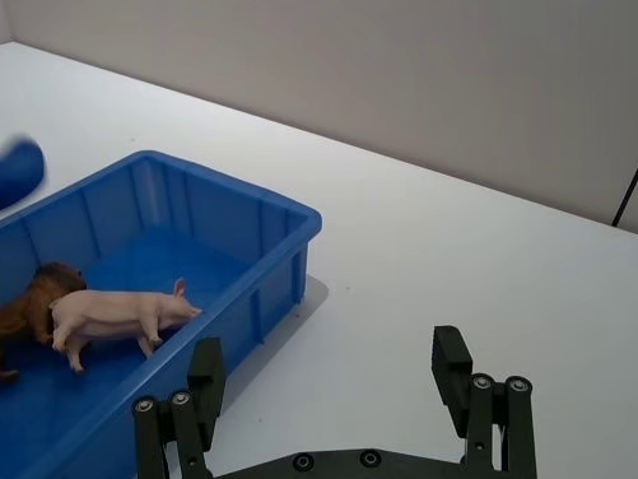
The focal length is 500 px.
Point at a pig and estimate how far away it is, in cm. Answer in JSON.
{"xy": [88, 314], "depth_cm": 31.0}
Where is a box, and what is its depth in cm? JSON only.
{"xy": [127, 236], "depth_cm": 42.0}
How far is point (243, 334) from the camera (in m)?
0.320
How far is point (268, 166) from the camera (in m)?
0.544
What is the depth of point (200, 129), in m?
0.608
